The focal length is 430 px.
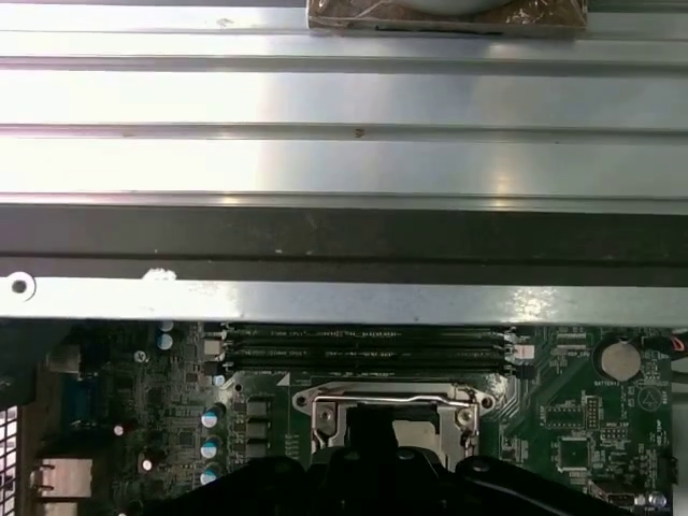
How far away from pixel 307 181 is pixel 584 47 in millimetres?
180

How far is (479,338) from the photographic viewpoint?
8.47 inches

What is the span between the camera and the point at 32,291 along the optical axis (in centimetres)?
6.9

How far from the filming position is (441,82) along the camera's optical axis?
9.75 inches

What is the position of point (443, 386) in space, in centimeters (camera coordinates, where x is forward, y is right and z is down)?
(21.4, 5.1, 6.2)

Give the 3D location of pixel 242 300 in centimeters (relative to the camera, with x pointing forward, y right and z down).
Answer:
(6.9, -1.6, 0.6)

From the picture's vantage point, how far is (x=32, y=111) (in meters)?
0.243

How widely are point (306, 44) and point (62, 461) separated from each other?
245mm

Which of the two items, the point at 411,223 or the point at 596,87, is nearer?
the point at 411,223

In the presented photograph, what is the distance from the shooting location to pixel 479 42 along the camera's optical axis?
0.248 m

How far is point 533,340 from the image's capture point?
0.201 m

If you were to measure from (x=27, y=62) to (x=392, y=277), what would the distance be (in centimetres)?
28.3

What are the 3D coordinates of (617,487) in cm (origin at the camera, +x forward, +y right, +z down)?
(21.0, 13.7, 11.2)

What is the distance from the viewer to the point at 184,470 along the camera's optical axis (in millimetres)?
213

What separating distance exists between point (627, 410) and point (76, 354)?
0.270m

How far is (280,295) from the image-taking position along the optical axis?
0.069m

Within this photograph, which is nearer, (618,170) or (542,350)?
(542,350)

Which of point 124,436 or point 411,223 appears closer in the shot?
point 411,223

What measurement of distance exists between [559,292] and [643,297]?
0.046 ft

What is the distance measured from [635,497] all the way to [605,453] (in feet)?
0.069

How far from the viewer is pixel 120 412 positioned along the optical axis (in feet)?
0.703

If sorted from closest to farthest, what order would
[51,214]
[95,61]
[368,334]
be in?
[51,214] < [368,334] < [95,61]

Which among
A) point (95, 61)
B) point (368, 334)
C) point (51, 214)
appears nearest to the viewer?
point (51, 214)
